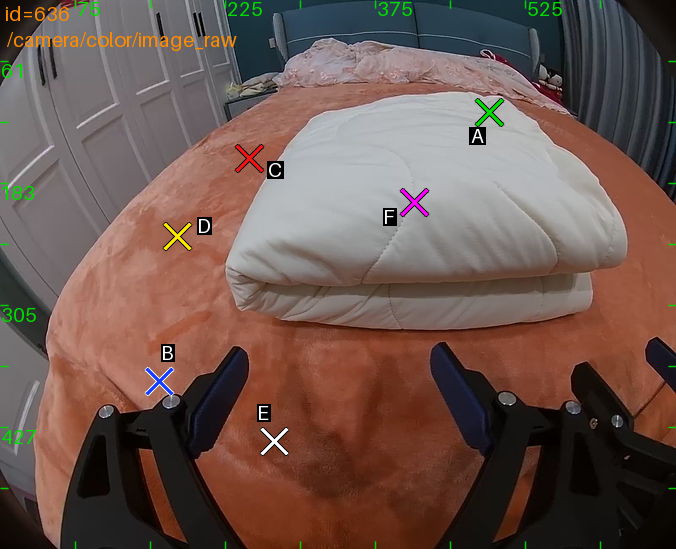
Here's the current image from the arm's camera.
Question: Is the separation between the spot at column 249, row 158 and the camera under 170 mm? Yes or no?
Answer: No

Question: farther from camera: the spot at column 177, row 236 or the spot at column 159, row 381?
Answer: Farther: the spot at column 177, row 236

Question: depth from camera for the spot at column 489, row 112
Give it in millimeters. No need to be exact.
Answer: It's 182 mm away.

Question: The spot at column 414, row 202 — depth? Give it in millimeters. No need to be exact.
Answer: It's 113 mm away.

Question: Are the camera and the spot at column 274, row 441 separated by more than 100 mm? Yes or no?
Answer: Yes

